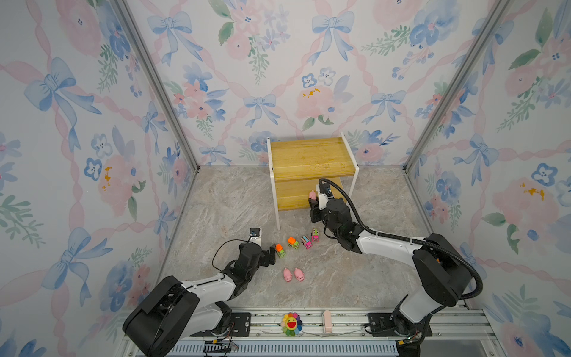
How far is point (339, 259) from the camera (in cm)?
90.4
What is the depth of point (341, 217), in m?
0.662
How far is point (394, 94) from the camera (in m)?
0.945
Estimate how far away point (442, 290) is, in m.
0.455
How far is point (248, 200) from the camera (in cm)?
109.0
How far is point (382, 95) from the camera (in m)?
0.949
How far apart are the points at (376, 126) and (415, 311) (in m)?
0.787
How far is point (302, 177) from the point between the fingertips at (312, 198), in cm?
16.9
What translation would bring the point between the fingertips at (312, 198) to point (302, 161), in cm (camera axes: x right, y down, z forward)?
-4.4, -13.4, -9.9
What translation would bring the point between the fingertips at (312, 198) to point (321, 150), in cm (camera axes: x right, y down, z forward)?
2.8, -18.2, -6.0
